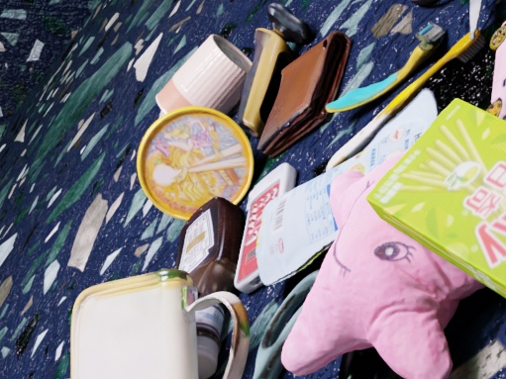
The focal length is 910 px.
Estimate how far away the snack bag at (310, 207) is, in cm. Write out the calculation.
Opposite edges: (256, 261), (438, 111)
Physical size ≈ 18.8 cm
Apparent size = √((438 − 256)² + (261 − 111)²) = 236 px
Depth = focal length × physical size ÷ apparent size = 910 × 18.8 ÷ 236 = 72.5 cm
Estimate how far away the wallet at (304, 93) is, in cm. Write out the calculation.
Opposite edges: (343, 33), (263, 153)
Physical size ≈ 15.0 cm
Apparent size = √((343 − 263)² + (153 − 33)²) = 144 px
Depth = focal length × physical size ÷ apparent size = 910 × 15.0 ÷ 144 = 94.8 cm
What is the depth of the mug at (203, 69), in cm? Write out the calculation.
Opposite edges: (226, 38), (161, 115)
Physical size ≈ 12.6 cm
Apparent size = √((226 − 161)² + (115 − 38)²) = 101 px
Depth = focal length × physical size ÷ apparent size = 910 × 12.6 ÷ 101 = 113.5 cm
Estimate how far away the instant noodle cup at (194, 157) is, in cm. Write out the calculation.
Opposite edges: (135, 163), (254, 163)
Physical size ≈ 12.7 cm
Apparent size = 254 − 135 = 119 px
Depth = focal length × physical size ÷ apparent size = 910 × 12.7 ÷ 119 = 97.1 cm
